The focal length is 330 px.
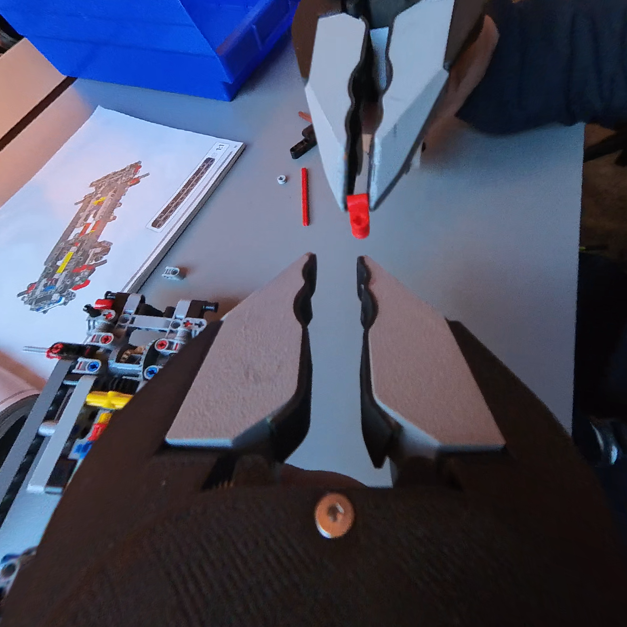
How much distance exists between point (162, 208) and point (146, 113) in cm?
15.7

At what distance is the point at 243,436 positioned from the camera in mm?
68

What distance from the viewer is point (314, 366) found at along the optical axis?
21.7 centimetres

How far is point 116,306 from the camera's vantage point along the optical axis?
0.222 meters

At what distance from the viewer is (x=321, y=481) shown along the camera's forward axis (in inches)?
7.45

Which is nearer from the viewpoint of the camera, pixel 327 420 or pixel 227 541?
pixel 227 541

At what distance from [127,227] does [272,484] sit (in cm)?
29.5

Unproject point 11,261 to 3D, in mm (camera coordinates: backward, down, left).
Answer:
(-299, -48, 258)

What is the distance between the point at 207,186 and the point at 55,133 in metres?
0.230

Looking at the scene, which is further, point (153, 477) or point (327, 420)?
point (327, 420)

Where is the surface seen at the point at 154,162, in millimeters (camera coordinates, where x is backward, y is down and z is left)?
(-322, -151, 155)

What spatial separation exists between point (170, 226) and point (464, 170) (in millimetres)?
253

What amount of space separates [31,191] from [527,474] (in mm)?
446

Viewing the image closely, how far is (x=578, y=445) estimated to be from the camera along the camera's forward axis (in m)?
0.188

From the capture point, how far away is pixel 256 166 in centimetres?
29.9

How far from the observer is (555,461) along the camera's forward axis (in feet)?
0.196

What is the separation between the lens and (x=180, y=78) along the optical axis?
1.116 ft

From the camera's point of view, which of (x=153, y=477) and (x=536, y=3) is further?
(x=536, y=3)

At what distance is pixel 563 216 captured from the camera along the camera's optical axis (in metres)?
0.222

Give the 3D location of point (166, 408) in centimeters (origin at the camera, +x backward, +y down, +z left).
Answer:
(-7.5, 2.0, 3.1)

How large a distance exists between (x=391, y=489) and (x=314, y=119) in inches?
5.70
